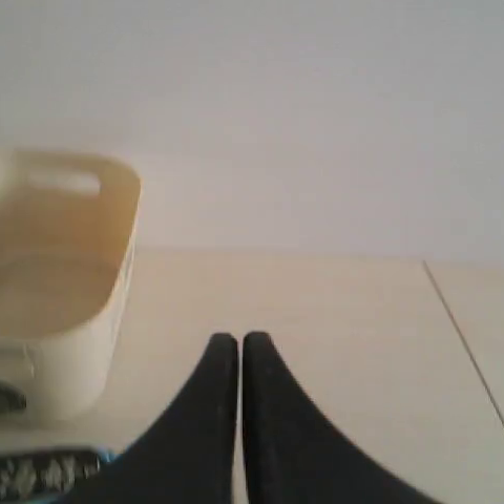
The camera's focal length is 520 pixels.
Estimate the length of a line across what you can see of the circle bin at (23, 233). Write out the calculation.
True size ≈ 25.5 cm
Opposite edges: (4, 417), (31, 151)
Size in the image = √((31 − 4)² + (417 − 151)²) = 267 px
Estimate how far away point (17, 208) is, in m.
0.564
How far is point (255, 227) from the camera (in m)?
0.620
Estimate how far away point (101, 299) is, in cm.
55.8
